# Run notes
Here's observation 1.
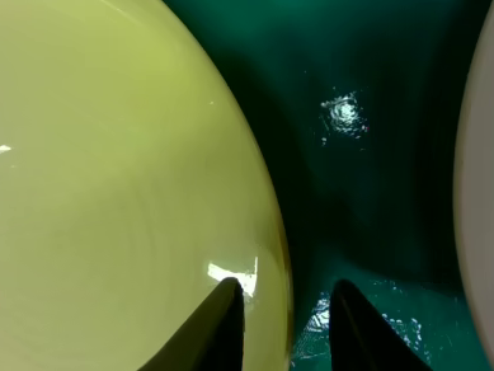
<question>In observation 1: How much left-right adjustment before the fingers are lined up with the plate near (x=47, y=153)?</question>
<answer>7.4 centimeters left</answer>
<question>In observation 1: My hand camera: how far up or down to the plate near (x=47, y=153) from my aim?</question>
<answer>1.8 centimeters up</answer>
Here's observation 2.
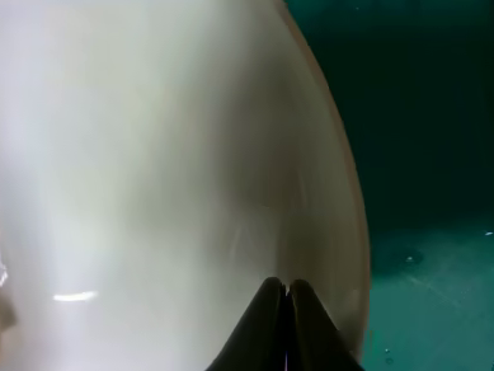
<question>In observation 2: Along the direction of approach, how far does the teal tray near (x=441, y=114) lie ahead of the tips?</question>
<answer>1.0 centimeters</answer>
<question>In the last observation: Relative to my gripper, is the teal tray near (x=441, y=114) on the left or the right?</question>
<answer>right</answer>
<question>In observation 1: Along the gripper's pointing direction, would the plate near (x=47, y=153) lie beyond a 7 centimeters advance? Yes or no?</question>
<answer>no</answer>
